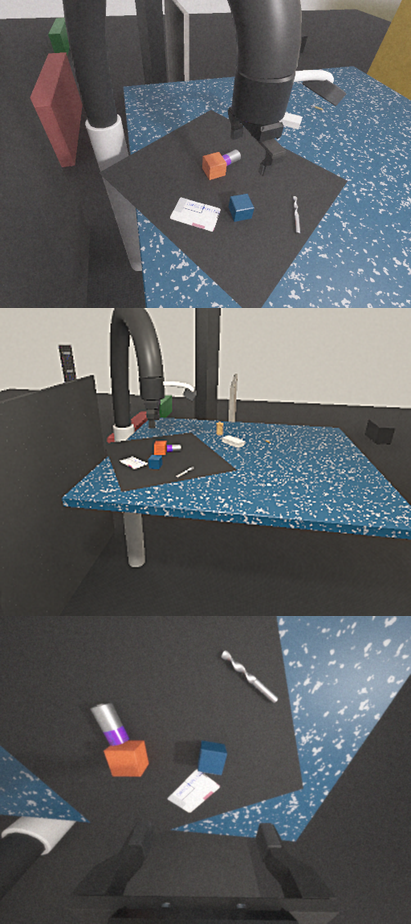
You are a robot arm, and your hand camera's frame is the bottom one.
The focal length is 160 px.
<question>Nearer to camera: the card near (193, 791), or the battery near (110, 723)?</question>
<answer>That's the battery.</answer>
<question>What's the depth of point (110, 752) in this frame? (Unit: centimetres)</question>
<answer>20.9 cm or so.</answer>
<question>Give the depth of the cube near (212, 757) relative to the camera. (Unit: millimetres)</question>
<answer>It's 217 mm away.</answer>
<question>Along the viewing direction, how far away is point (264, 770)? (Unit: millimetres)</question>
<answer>269 mm, roughly.</answer>
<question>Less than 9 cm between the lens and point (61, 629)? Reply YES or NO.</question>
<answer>NO</answer>
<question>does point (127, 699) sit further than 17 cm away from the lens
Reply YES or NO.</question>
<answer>YES</answer>
